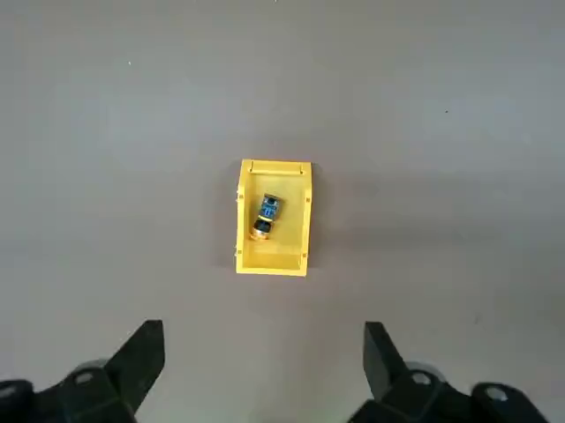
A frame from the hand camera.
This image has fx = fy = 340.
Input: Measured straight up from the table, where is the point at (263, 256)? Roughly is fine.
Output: ~2 centimetres
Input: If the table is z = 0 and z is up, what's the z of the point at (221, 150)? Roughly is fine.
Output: ~0 centimetres
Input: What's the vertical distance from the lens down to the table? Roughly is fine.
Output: ~59 centimetres
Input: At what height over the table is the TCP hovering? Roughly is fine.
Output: ~45 centimetres
